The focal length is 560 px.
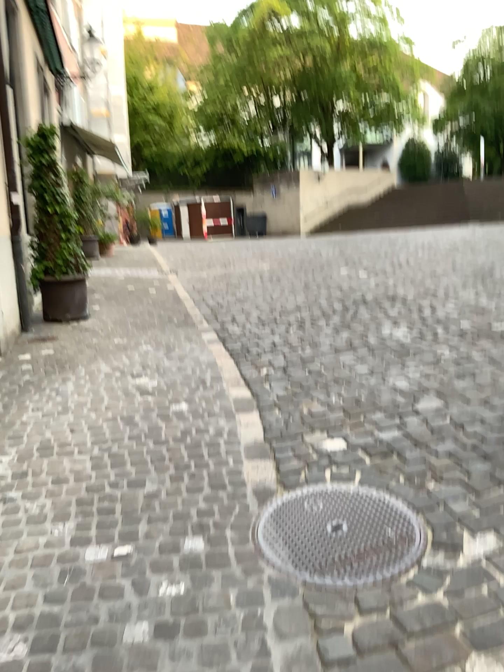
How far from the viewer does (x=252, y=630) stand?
73.7 inches

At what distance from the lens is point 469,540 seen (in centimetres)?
227

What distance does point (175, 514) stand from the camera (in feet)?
8.34

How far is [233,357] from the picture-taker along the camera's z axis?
16.1 feet

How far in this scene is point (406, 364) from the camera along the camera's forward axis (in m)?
4.46

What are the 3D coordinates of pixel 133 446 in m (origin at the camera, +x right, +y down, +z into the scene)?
(-0.68, 0.64, 3.18)

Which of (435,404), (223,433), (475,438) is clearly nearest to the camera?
(475,438)

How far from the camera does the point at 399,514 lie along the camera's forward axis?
2.48 metres

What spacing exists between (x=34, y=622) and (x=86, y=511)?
2.17ft

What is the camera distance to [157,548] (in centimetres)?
231

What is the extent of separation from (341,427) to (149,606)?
5.70ft

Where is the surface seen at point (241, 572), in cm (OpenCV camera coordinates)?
(-4, 92, 217)

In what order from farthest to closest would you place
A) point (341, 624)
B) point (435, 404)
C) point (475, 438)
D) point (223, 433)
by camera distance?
point (435, 404)
point (223, 433)
point (475, 438)
point (341, 624)

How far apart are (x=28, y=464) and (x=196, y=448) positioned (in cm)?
90

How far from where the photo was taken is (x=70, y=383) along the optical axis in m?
4.27

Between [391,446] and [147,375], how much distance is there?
6.83ft

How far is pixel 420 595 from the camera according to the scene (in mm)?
2006

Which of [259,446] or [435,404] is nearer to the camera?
[259,446]

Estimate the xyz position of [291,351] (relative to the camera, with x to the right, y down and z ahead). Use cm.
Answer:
(34, 16, 498)

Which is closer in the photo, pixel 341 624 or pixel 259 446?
pixel 341 624

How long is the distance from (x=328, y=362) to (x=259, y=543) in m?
2.49

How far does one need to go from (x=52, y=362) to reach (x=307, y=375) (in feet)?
7.16
